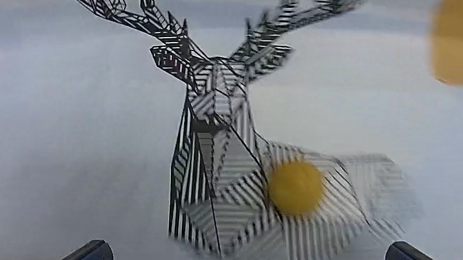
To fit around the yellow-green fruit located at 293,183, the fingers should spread 2.6 centimetres.
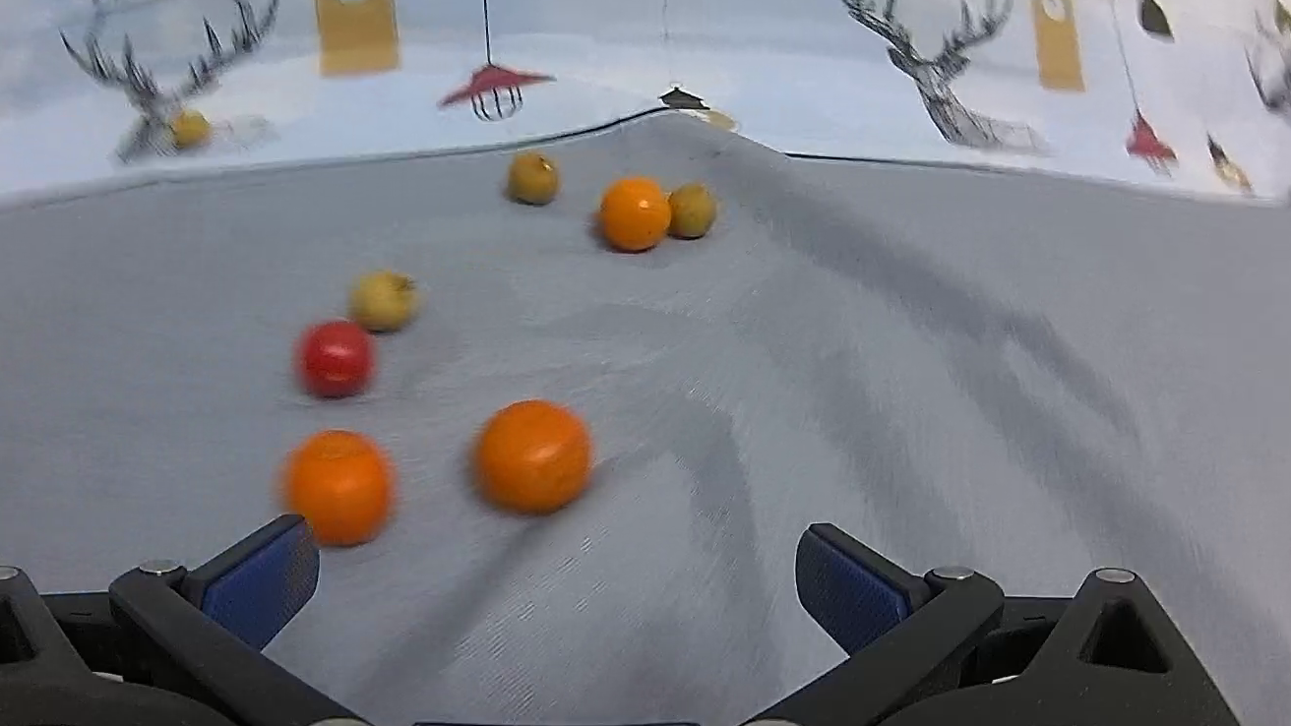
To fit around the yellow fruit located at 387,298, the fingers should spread 2.9 centimetres.
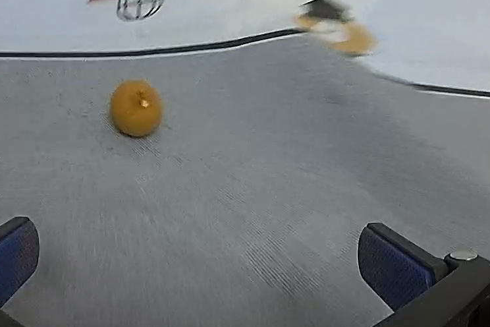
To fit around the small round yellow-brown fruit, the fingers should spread 2.6 centimetres.
